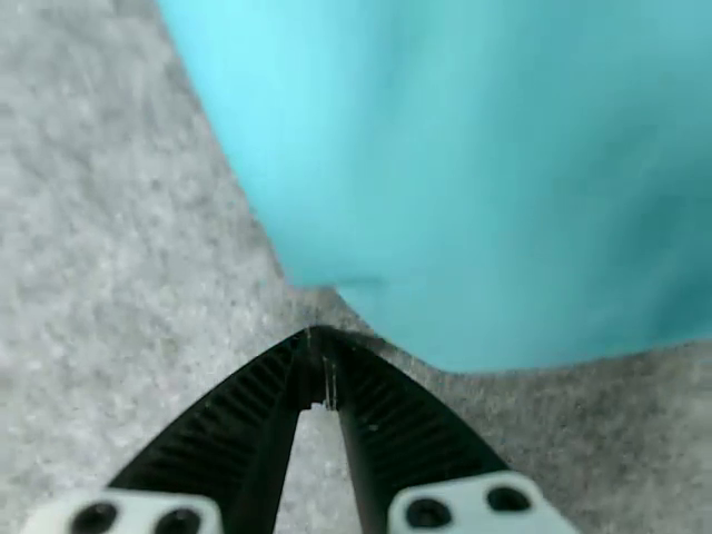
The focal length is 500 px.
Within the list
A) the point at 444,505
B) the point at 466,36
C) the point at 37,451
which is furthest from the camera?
the point at 37,451

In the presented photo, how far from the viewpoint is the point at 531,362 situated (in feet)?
0.402

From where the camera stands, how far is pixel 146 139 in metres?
0.107

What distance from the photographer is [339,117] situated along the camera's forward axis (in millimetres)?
104

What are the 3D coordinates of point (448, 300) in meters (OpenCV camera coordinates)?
(0.025, 0.009, 0.118)

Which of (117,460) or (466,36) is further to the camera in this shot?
(117,460)

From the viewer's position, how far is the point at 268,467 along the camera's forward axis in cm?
9.0

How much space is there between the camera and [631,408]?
0.426 feet

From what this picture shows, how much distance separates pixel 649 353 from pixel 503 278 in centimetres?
4.4

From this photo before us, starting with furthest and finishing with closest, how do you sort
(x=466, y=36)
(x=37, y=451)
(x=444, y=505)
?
(x=37, y=451)
(x=466, y=36)
(x=444, y=505)

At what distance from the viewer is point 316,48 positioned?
3.91 inches

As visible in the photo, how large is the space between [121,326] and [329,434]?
59 millimetres

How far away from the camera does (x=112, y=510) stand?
0.073 metres

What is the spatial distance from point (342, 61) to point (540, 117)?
0.042m

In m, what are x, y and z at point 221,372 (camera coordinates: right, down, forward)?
(-0.030, 0.028, 0.127)

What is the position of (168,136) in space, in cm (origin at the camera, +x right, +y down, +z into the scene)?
(-3.7, -2.6, 10.7)

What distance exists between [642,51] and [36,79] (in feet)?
0.401

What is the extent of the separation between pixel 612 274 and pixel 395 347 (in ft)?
0.172

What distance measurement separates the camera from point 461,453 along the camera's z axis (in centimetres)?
8.6

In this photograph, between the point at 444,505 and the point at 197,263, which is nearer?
the point at 444,505

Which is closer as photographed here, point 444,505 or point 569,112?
point 444,505

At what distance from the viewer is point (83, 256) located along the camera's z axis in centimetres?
11.6

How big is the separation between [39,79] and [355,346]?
88mm
